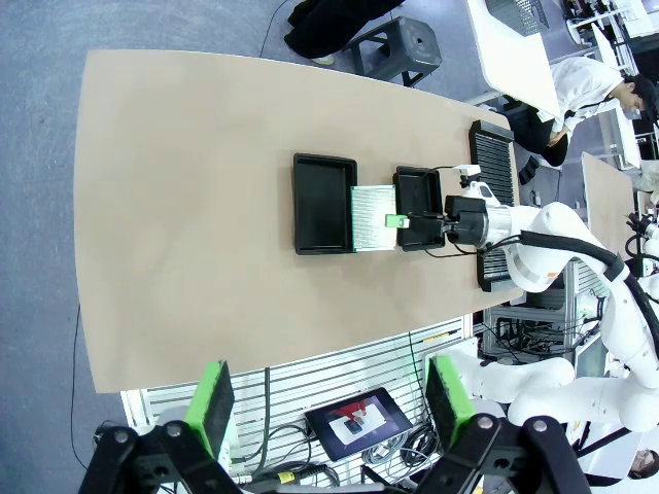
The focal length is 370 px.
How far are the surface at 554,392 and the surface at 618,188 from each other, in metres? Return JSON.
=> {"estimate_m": 1.844}
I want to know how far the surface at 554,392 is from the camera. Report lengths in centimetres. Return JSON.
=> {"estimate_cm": 72.5}
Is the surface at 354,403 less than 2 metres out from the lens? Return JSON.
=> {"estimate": true}
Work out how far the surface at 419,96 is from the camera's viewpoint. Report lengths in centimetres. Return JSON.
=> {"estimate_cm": 87.3}
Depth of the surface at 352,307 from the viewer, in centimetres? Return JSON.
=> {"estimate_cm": 76.4}
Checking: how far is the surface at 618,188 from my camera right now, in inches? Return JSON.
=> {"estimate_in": 71.6}
